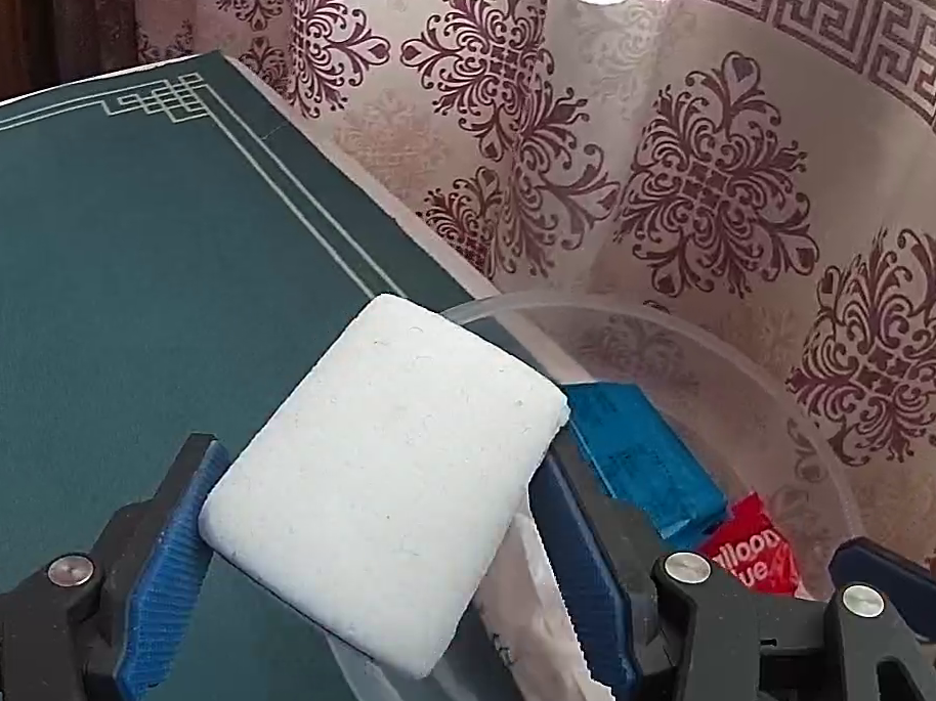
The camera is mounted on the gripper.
> gripper aperture needed for the white sponge block located at 378,491? No need to be exact.
I'd say 4 centimetres.
> If I'm looking through this camera, how far away is the white sponge block located at 378,491? No need to be exact.
Looks like 10 centimetres.
